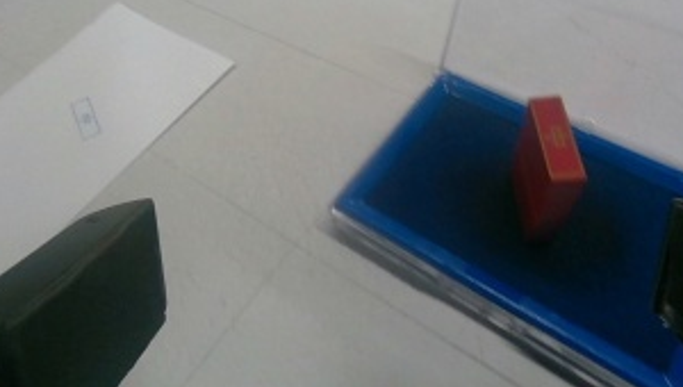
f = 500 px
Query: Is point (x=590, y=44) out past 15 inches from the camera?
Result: no
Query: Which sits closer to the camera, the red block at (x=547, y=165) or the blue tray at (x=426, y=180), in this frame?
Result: Going with the red block.
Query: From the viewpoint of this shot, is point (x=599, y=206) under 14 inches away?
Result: yes
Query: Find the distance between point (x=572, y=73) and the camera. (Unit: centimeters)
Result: About 23.2 centimeters from the camera.
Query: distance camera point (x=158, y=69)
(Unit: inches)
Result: 10.9 inches or so.
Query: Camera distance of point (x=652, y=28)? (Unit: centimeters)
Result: It's about 23.9 centimeters away.
